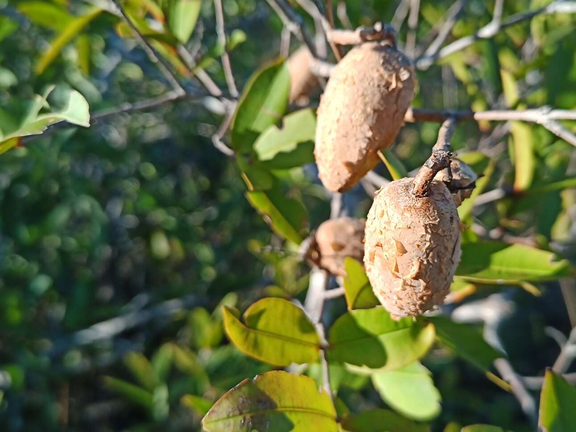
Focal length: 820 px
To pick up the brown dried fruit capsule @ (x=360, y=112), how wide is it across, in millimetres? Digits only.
23
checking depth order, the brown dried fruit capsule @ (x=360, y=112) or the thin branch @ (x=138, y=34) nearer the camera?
brown dried fruit capsule
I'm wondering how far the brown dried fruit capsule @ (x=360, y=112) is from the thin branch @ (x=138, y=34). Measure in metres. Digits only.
0.085
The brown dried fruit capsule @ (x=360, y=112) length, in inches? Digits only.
1.7
